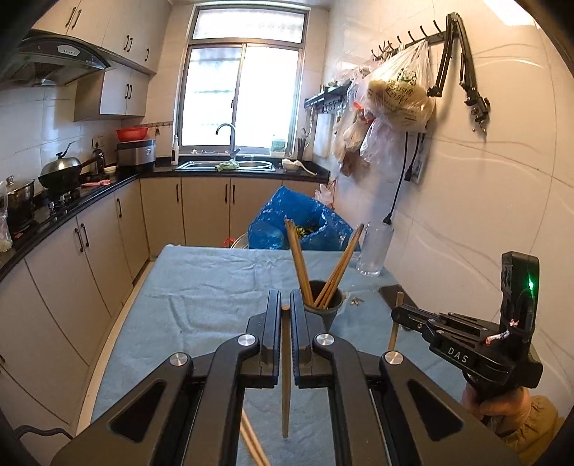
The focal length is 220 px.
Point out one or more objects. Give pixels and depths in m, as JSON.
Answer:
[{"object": "cup", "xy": [326, 310], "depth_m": 0.345}]

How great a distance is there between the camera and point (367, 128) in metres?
0.893

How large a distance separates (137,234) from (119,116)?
1.026 meters

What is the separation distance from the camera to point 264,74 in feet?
5.445

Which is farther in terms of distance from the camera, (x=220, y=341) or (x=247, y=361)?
(x=220, y=341)

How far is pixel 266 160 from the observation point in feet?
6.201

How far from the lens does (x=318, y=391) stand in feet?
0.963

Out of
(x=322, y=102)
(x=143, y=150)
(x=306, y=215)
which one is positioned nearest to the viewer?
(x=306, y=215)

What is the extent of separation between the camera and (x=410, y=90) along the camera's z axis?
47.5cm

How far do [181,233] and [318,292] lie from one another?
1492 mm

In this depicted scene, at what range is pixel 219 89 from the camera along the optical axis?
5.550 feet

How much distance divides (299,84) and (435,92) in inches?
63.85

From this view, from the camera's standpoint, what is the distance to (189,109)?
1.730m

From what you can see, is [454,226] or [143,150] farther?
[143,150]

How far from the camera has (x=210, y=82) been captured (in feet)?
5.386

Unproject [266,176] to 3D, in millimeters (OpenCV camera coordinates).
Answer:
(-136, -437, 1497)

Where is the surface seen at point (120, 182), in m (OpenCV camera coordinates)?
(-1.044, -0.359, 1.070)

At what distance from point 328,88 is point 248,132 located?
97.0 cm
